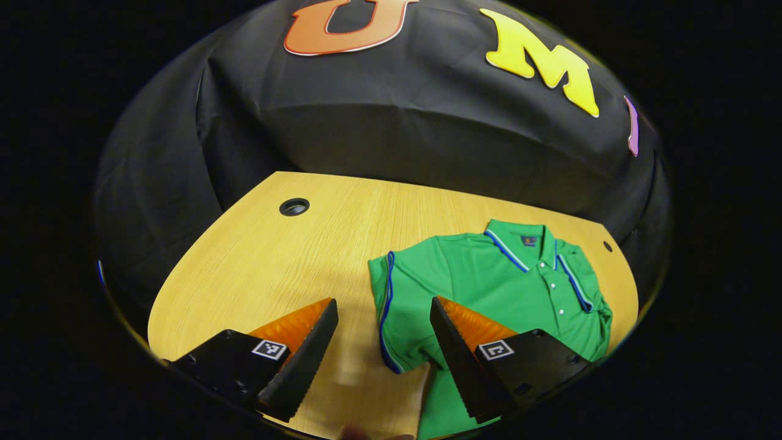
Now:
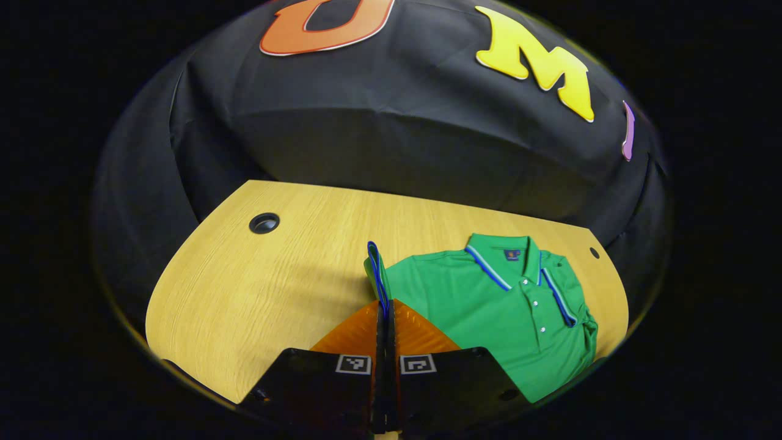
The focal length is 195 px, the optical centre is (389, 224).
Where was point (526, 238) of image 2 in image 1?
[542, 227]
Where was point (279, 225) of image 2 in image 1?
[308, 209]
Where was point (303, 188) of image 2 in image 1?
[329, 179]
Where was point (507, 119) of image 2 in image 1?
[518, 114]
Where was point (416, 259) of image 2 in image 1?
[439, 239]
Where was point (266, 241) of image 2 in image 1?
[296, 222]
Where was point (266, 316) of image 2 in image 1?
[293, 288]
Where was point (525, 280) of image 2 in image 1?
[542, 263]
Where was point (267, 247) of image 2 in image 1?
[297, 227]
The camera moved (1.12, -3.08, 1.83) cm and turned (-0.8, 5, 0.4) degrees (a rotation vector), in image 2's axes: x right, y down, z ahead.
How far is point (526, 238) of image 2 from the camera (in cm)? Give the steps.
In image 1: (542, 227)
Lens distortion: too large to triangulate
Depth: about 31.0 cm
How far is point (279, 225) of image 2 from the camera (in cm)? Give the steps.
In image 1: (308, 209)
Lens distortion: too large to triangulate
Depth: about 25.1 cm
